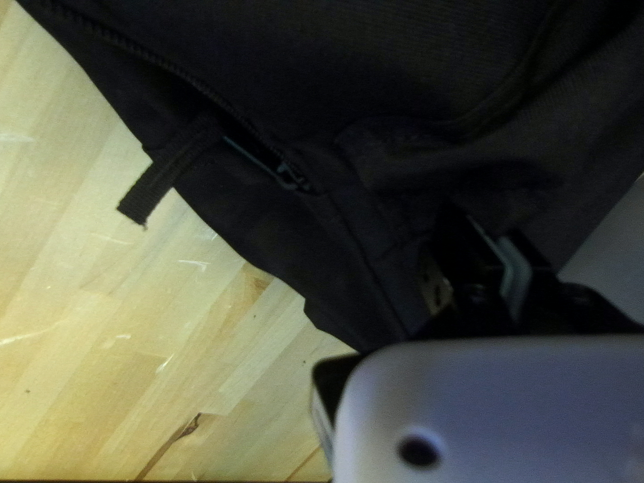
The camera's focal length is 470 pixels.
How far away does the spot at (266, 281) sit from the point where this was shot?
approximately 311 mm

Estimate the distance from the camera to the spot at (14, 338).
approximately 254 mm

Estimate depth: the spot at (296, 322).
approximately 351 mm

